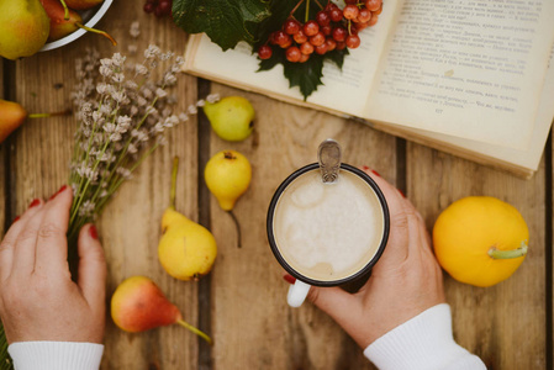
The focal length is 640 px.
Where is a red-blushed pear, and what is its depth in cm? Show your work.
Position in the image: (146, 307)
Edge pixels: (114, 295), (211, 341)
Size in pixels = √((211 − 114)² + (341 − 295)²) = 107 px
Real size ≈ 9.0 cm
Distance = focal length × real size / size in pixels = 640 × 9.0 / 107 = 53.8 cm
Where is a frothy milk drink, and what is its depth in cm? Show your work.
Position in the image: (328, 226)
Edge pixels: (274, 233), (384, 217)
Size in pixels = √((384 − 274)² + (233 − 217)²) = 111 px
Real size ≈ 8.3 cm
Distance = focal length × real size / size in pixels = 640 × 8.3 / 111 = 47.9 cm
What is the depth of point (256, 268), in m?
0.56
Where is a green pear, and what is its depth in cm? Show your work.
Position in the image: (231, 117)
Edge pixels: (205, 105), (253, 127)
Size in pixels = √((253 − 205)² + (127 − 105)²) = 53 px
Real size ≈ 4.4 cm
Distance = focal length × real size / size in pixels = 640 × 4.4 / 53 = 53.1 cm
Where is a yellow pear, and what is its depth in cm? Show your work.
Position in the image: (184, 243)
Edge pixels: (174, 159), (194, 279)
Size in pixels = √((194 − 174)² + (279 − 159)²) = 122 px
Real size ≈ 10.0 cm
Distance = focal length × real size / size in pixels = 640 × 10.0 / 122 = 52.5 cm
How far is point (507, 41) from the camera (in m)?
0.52
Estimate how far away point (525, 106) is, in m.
0.52
